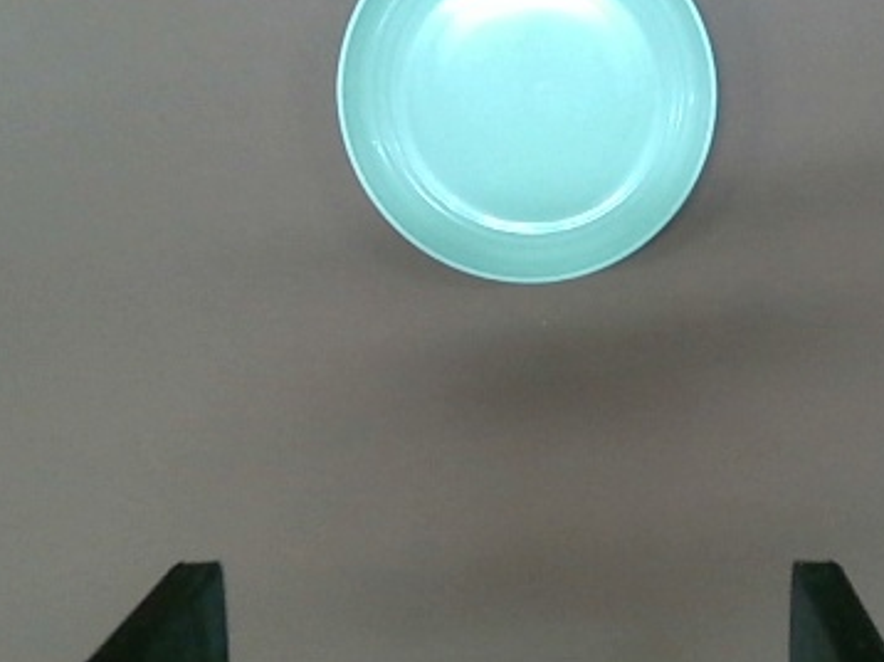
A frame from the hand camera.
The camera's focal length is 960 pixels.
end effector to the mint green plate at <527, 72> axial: 0.36 m.
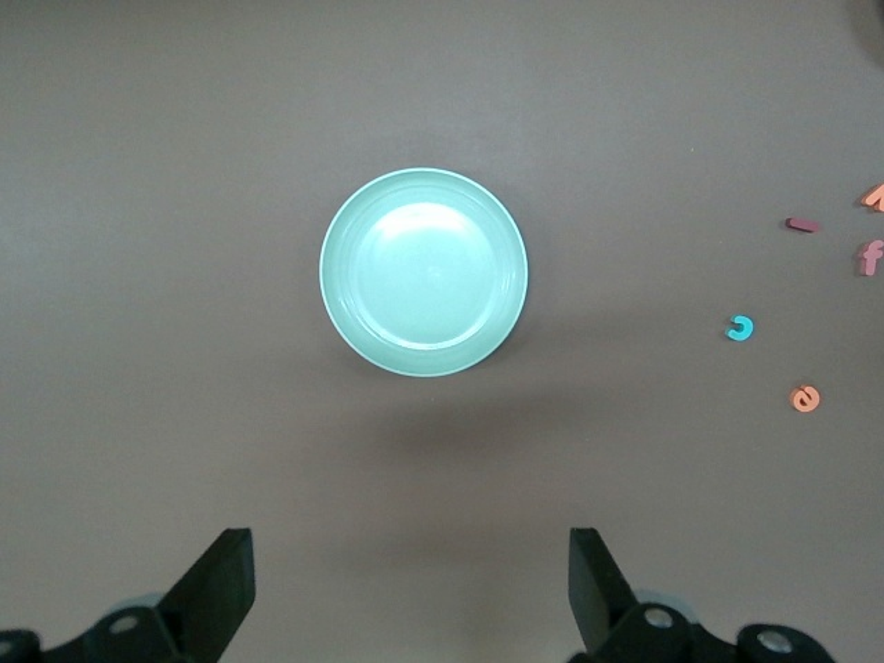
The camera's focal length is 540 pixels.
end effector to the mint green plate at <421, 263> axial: 0.37 m.
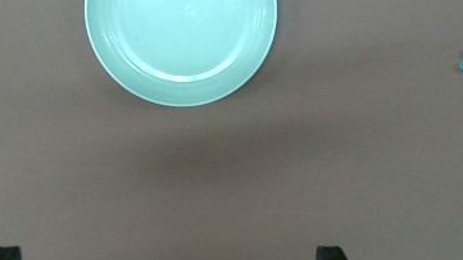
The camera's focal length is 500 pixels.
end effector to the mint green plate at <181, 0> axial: 0.37 m.
